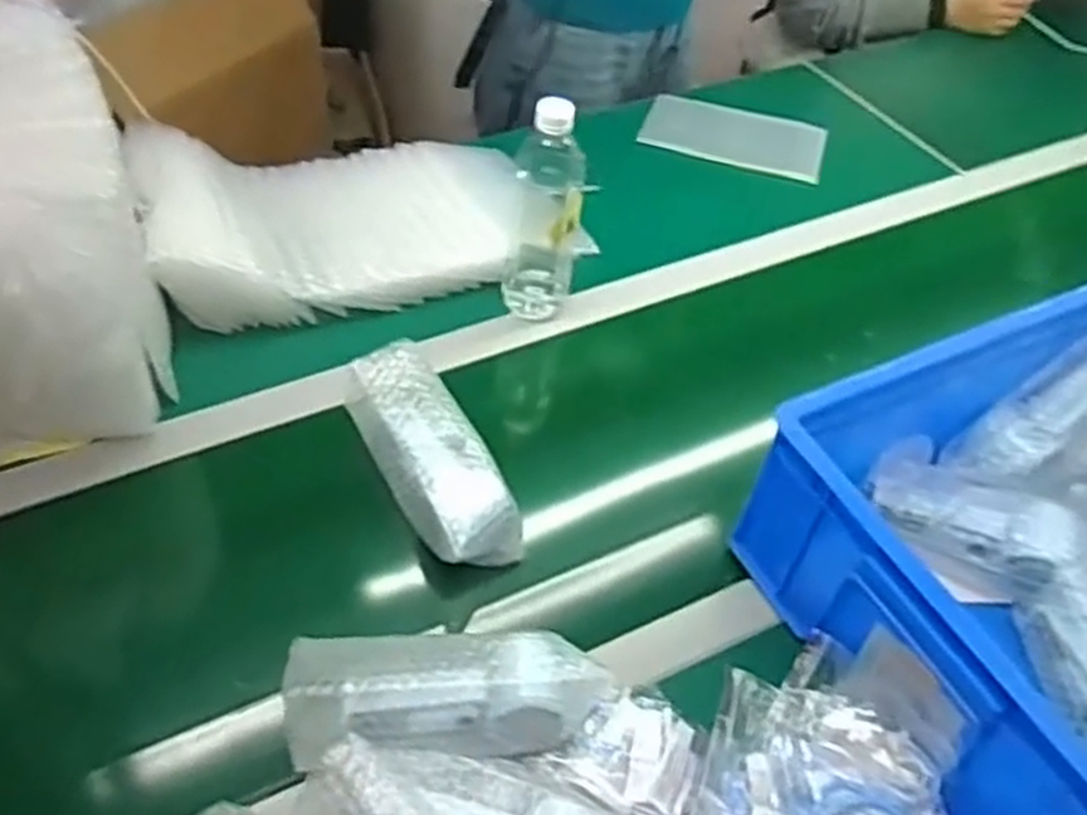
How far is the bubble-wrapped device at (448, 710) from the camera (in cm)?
63.7
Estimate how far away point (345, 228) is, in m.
0.911
